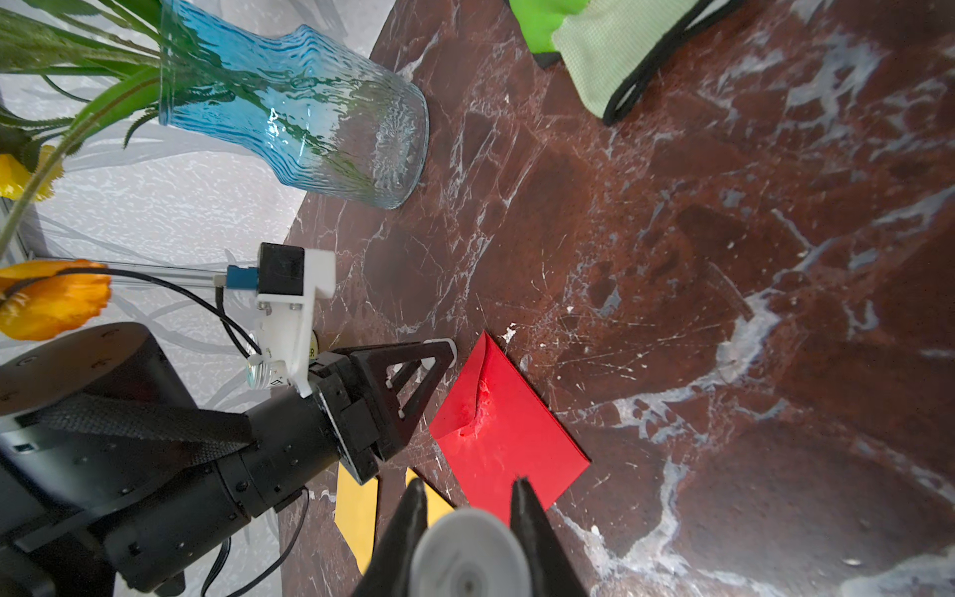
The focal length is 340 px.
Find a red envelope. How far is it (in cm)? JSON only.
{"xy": [499, 436], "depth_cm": 24.4}
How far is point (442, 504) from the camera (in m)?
0.289
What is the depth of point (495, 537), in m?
0.071
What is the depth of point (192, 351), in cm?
74.1
